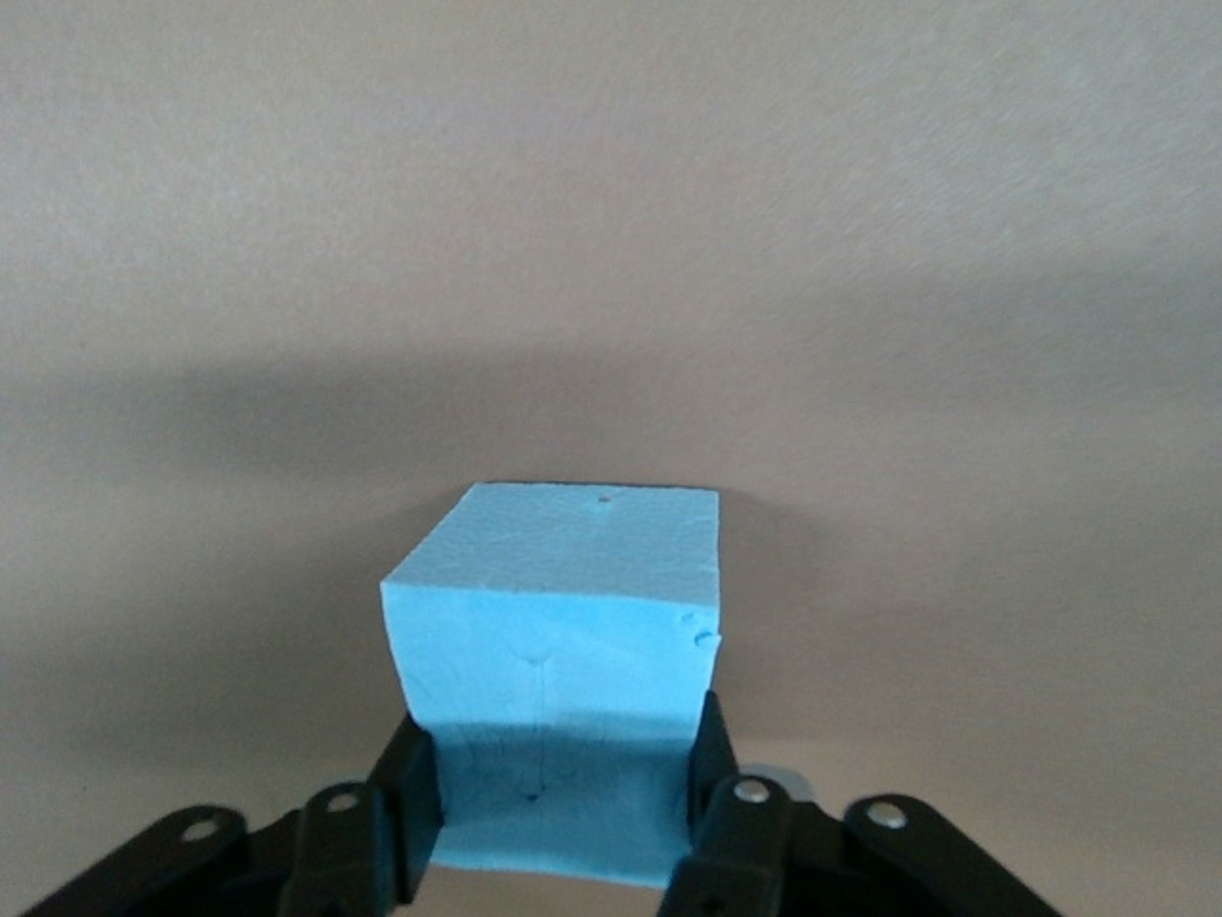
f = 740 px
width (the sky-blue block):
0.06 m
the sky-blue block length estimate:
0.08 m
